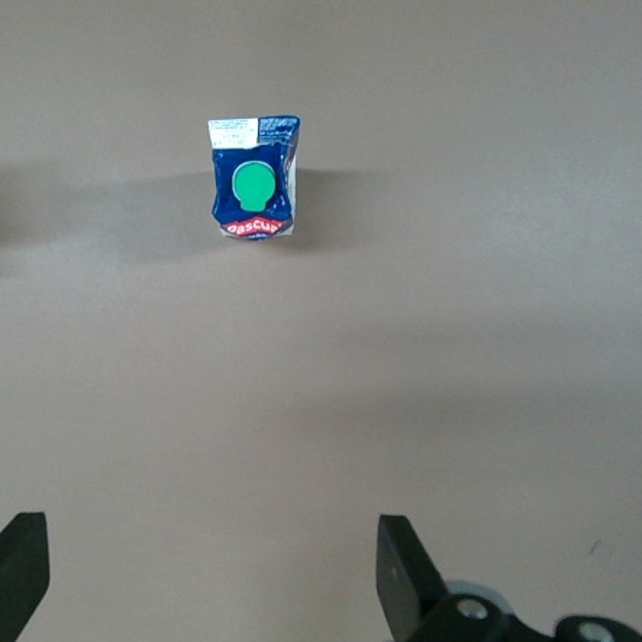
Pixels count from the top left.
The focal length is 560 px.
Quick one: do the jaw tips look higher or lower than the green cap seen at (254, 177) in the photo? Lower.
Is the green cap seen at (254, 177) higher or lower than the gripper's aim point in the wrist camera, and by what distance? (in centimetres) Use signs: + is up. 16.0
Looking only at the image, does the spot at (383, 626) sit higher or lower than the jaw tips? Lower.
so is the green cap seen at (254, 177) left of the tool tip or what No.
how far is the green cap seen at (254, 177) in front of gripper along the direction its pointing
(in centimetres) 27.1
